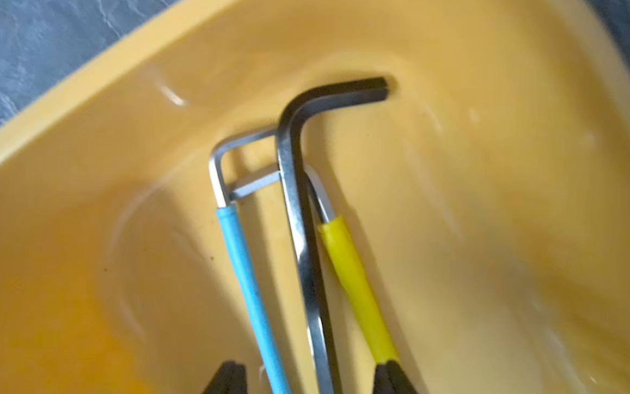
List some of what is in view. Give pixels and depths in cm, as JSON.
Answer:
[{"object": "yellow storage box", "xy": [177, 29], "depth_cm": 6.6}]

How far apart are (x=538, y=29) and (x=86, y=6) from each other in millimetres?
145

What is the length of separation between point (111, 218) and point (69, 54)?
61 millimetres

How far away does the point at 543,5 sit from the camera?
7.1 centimetres

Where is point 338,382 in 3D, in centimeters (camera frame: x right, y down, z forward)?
(0.8, 6.2, 13.6)

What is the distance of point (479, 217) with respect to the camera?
0.13m

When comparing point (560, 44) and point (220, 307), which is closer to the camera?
point (560, 44)

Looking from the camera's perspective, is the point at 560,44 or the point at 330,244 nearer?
the point at 560,44

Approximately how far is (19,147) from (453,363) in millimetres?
146

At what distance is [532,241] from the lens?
0.425ft

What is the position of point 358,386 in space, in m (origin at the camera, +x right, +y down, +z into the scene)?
(0.016, 0.066, 0.141)

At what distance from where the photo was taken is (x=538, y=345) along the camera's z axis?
140 millimetres

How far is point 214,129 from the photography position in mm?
125

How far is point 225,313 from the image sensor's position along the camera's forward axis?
5.41 inches

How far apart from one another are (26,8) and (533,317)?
0.21 meters

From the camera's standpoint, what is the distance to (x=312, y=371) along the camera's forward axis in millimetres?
141

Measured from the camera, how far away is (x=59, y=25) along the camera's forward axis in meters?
0.13
